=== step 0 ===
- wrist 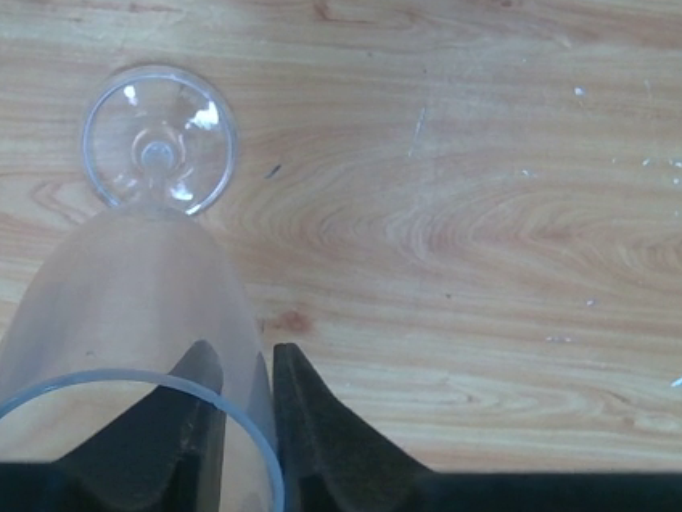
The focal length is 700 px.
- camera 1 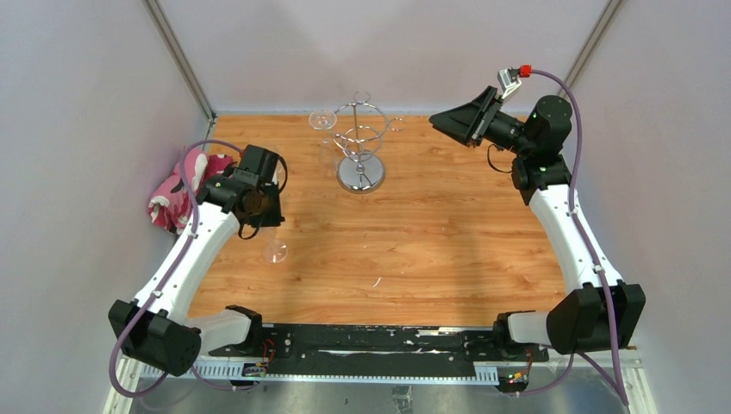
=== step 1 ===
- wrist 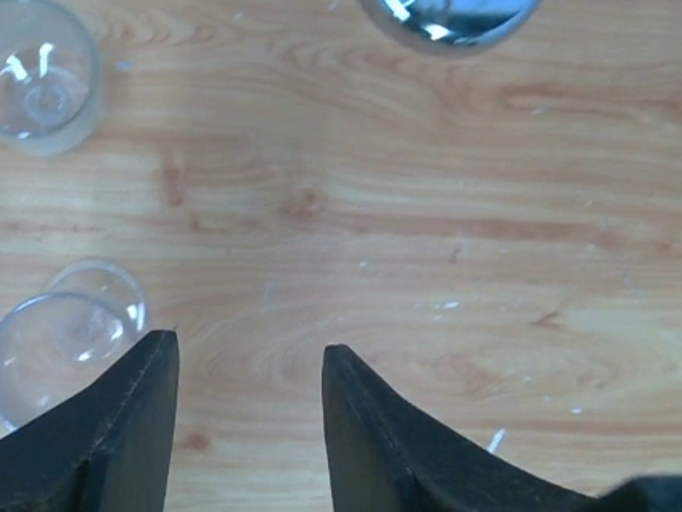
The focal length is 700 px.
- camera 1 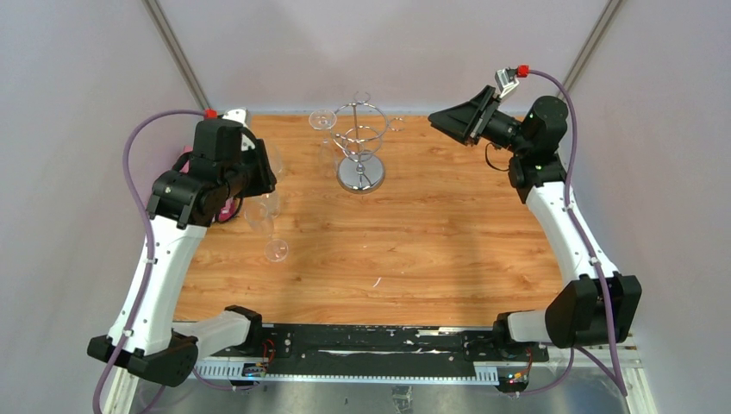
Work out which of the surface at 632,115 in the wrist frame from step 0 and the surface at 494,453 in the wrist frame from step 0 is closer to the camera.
The surface at 632,115 in the wrist frame from step 0 is closer to the camera.

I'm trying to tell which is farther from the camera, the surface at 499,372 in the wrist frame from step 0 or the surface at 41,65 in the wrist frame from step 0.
That's the surface at 499,372 in the wrist frame from step 0.

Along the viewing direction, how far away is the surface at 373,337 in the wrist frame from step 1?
Looks like 481 mm.

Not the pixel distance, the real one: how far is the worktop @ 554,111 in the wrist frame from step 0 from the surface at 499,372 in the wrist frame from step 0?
That's roughly 130 mm.

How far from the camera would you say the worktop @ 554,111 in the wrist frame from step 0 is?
Roughly 315 mm.

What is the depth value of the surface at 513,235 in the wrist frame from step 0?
Maybe 334 mm.

